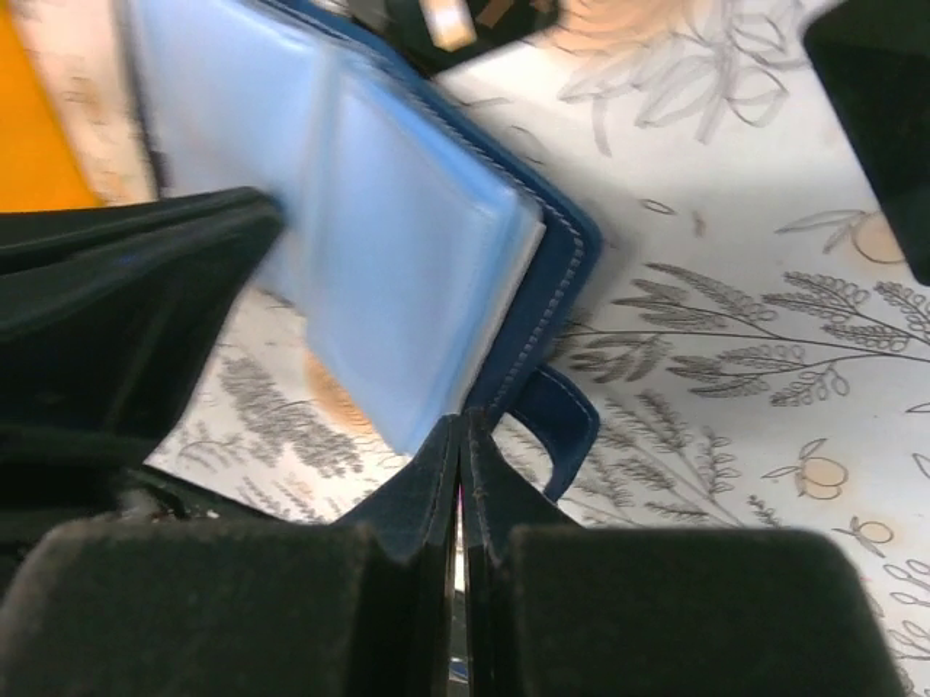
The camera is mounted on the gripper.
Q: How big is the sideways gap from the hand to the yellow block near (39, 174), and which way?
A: It comes to 0.169 metres left.
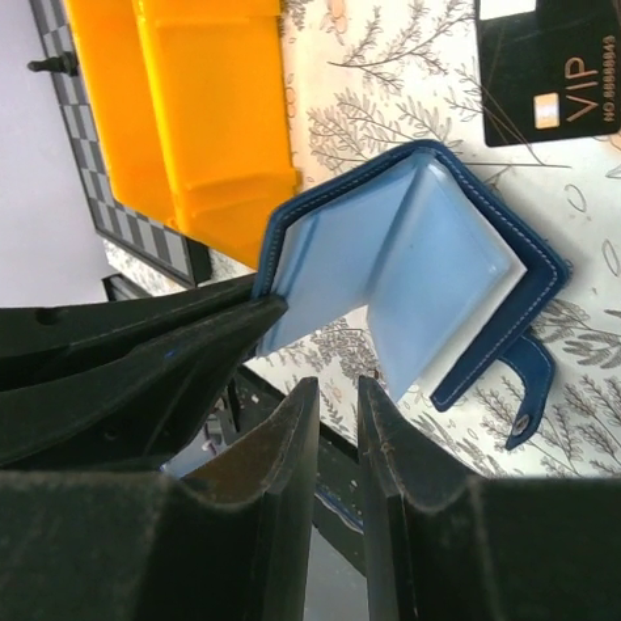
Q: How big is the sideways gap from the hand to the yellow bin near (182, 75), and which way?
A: It comes to 0.076 metres left.
